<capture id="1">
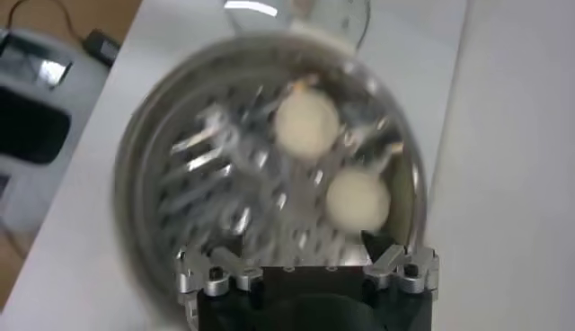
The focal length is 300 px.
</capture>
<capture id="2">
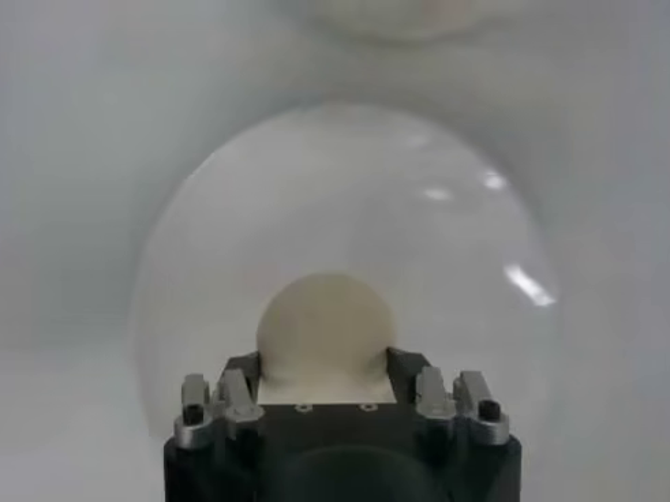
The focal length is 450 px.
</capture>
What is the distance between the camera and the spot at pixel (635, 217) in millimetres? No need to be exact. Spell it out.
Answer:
three hundred eighty-three millimetres
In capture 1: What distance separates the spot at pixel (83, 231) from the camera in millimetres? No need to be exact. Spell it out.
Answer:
four hundred five millimetres
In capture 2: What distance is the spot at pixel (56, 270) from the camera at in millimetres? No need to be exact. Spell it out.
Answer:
two hundred seventy-six millimetres
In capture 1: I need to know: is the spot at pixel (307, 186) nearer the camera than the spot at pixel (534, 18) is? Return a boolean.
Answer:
true
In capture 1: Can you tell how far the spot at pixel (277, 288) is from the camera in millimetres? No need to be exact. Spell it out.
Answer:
one hundred fifty-seven millimetres
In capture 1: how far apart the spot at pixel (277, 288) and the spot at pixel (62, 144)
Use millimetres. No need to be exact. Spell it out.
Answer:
nine hundred fourteen millimetres
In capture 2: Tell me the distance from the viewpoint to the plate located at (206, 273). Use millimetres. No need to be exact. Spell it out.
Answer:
two hundred ninety-four millimetres
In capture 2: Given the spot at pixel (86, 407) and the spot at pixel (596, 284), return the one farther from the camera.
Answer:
the spot at pixel (596, 284)
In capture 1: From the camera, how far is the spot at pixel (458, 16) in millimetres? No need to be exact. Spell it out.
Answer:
six hundred sixty-one millimetres
